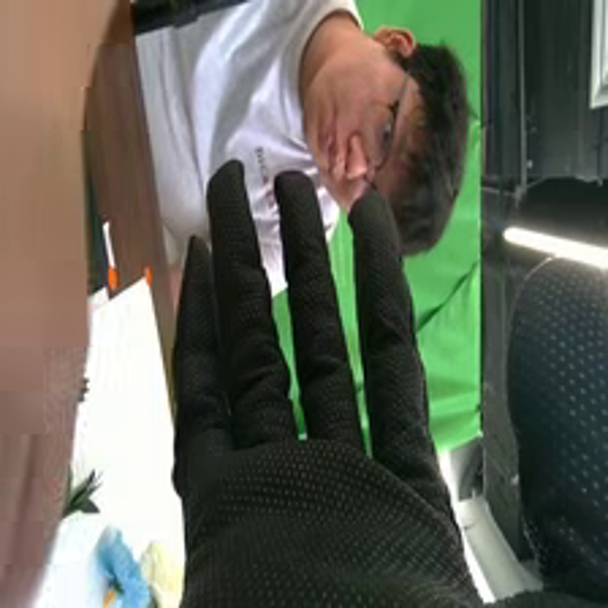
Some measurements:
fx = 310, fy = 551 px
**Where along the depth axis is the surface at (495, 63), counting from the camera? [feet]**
Approx. 8.3 ft

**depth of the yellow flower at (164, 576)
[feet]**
Approx. 1.0 ft

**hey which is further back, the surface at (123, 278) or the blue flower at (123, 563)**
The surface at (123, 278)

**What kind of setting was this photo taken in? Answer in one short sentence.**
It is an indoor space with a bright green backdrop behind a person.

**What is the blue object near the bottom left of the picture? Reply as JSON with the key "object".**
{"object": "flower"}

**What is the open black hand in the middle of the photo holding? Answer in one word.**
Nothing

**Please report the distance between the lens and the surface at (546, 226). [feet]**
Approx. 7.4 ft

